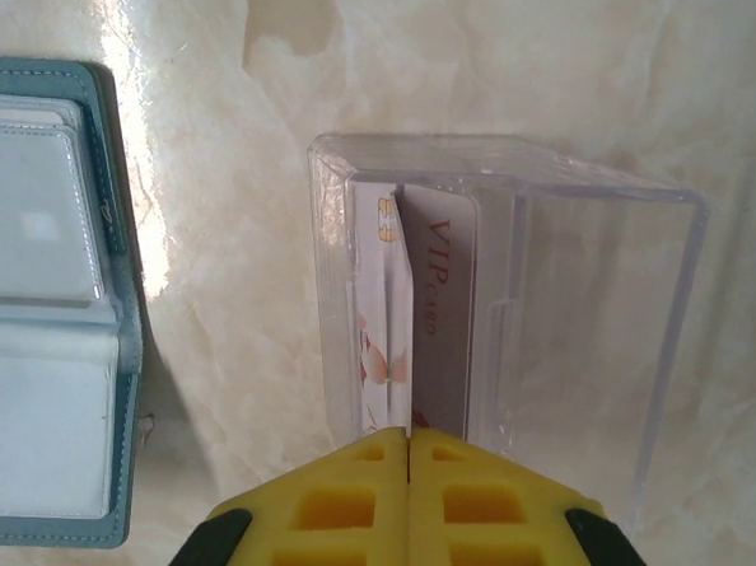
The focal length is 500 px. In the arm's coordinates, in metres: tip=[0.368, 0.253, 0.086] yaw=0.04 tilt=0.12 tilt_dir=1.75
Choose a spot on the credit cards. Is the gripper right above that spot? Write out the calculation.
Credit cards: at (446, 324)
Spot straight below the gripper: (411, 359)
Error right in the image ≈ 0.008 m
Error up in the image ≈ 0.011 m
Image right, in the arm's axes = (cos(yaw), sin(yaw)) = (cos(0.04), sin(0.04)) = (0.999, 0.040)
Image up, in the arm's axes = (-sin(yaw), cos(yaw)) = (-0.040, 0.999)
Move = error right × image right + error up × image up = 0.008 × (0.999, 0.040) + 0.011 × (-0.040, 0.999) = (0.008, 0.011) m
New position = tip + move = (0.368, 0.253) + (0.008, 0.011) = (0.376, 0.264) m
Distance to move = √(0.008² + 0.011²) = 0.014 m
Lined up (within 0.02 m)? 0.014 < 0.02, so yes
